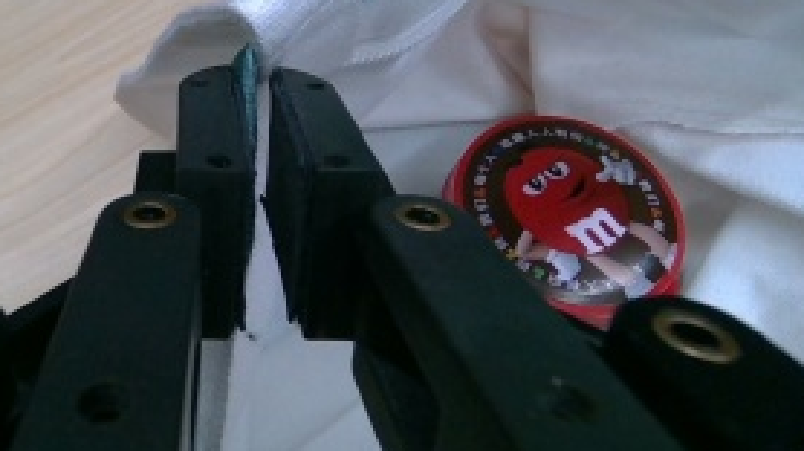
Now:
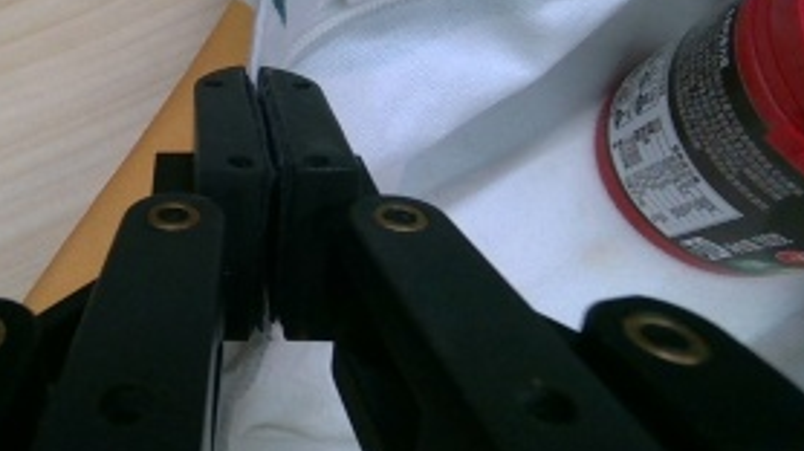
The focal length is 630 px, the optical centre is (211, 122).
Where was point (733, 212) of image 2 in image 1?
hidden
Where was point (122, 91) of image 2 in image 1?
[62, 272]
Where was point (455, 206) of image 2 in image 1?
hidden
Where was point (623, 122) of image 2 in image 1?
hidden
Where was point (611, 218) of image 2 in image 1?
hidden
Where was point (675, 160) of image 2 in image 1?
hidden
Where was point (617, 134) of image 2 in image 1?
hidden
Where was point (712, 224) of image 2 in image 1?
hidden
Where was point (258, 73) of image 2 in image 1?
on the gripper
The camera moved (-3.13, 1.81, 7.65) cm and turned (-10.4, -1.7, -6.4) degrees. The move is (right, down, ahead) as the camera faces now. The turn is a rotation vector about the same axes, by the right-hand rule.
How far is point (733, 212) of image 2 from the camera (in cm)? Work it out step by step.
In image 1: hidden, so can't triangulate
Depth by eye ≈ 14.0 cm
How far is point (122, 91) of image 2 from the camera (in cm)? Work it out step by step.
In image 1: (62, 272)
Lens distortion: small
Without the rotation = (62, 272) rotated by (10.4, 1.7, 6.4) degrees = (76, 139)
Disparity in y = 139 - 91 = 48 px
Pixels from centre = 139 - 122 = 17 px
Depth = (focal length · move down - pixels from centre · move ahead) / disparity = (630 · 1.81 - 17 · 7.65) / 48 = (1140.3 - 130.05) / 48 = 1010.25 / 48 = 21.0 cm
